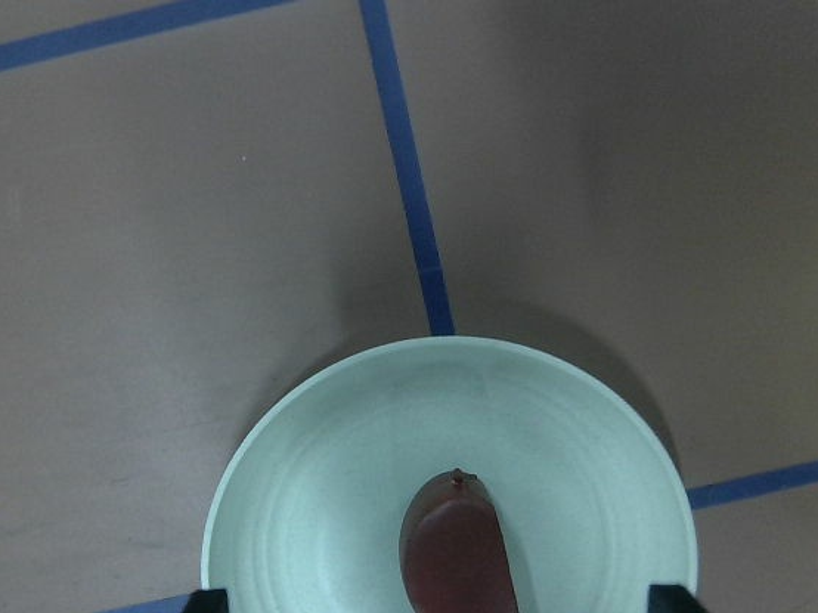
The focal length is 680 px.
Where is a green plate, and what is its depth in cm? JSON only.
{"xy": [319, 486], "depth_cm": 29.2}
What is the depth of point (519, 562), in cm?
29.8
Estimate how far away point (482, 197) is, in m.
0.28
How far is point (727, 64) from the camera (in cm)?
26.6
